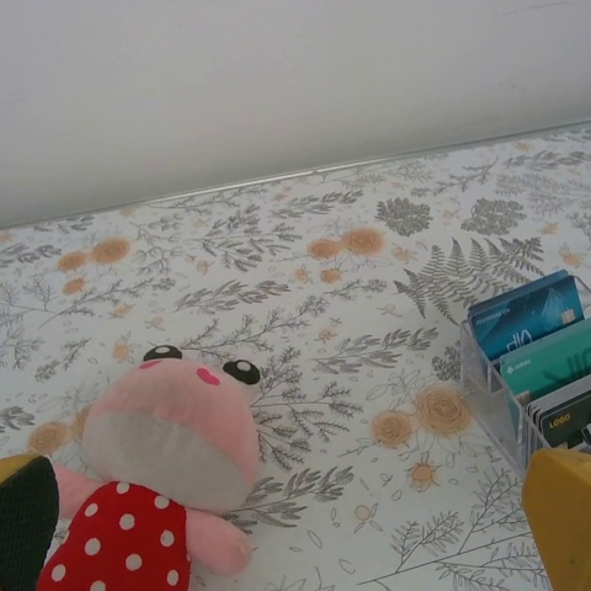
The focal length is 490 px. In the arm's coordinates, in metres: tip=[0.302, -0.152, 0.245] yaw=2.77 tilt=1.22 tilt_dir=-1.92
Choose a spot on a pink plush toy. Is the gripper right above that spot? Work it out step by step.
Pink plush toy: at (166, 450)
Going straight down, the gripper lands: below the image
Gap right in the image ~ -0.081 m
Gap up in the image ~ 0.089 m
Image right, in the arm's axes = (cos(yaw), sin(yaw)) = (cos(2.77), sin(2.77)) = (-0.932, 0.363)
Image up, in the arm's axes = (-sin(yaw), cos(yaw)) = (-0.363, -0.932)
Move = gap right * image right + gap up * image up = -0.081 * (-0.932, 0.363) + 0.089 * (-0.363, -0.932) = (0.043, -0.112) m
New position = tip + move = (0.302, -0.152) + (0.043, -0.112) = (0.345, -0.264) m
Length of the move = sqrt(0.043**2 + (-0.112)**2) = 0.120 m
Lined up (within 0.02 m)? 0.120 >= 0.02, so no
